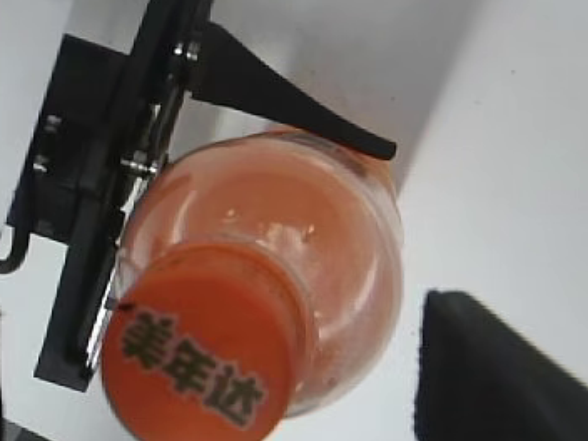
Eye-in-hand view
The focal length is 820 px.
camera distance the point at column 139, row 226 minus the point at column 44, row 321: -21.1 centimetres.
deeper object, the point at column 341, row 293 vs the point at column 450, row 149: The point at column 450, row 149.
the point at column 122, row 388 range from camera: 11.8 centimetres.
